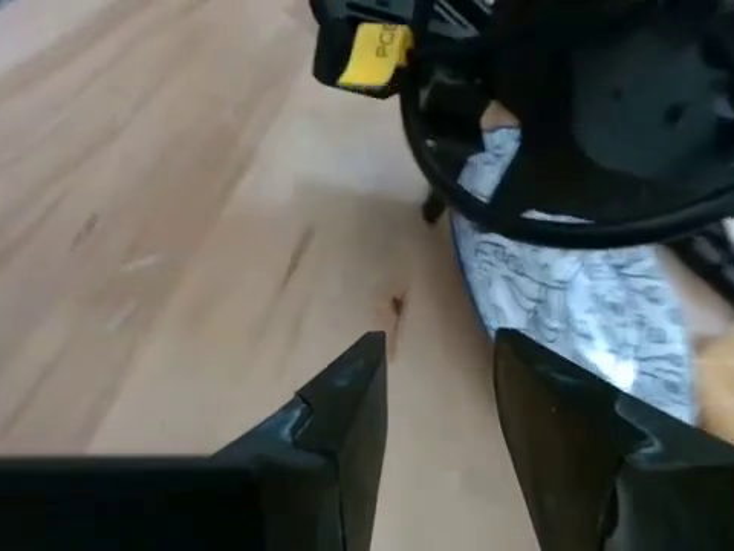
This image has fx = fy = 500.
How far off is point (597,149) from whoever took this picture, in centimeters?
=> 14.5
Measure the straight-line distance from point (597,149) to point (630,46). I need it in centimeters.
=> 3.0
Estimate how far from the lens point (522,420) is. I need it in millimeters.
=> 86
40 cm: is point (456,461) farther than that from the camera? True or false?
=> false
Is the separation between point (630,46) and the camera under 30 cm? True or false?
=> true
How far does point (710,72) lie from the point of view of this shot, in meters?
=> 0.135
